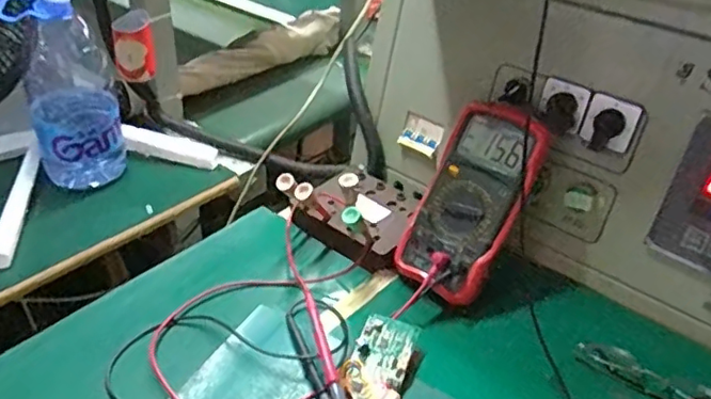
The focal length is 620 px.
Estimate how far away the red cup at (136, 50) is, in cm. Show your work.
Endpoints: (131, 9), (139, 82)
Physical span ≈ 9.9 cm
Span in the image = √((139 − 131)² + (82 − 9)²) = 73 px
Distance from the camera = focal length × physical span ÷ span in the image = 620 × 9.9 ÷ 73 = 84.1 cm
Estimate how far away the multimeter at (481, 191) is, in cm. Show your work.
Endpoints: (519, 107), (431, 289)
Physical span ≈ 19.9 cm
Span in the image = √((519 − 431)² + (289 − 107)²) = 202 px
Distance from the camera = focal length × physical span ÷ span in the image = 620 × 19.9 ÷ 202 = 61.1 cm
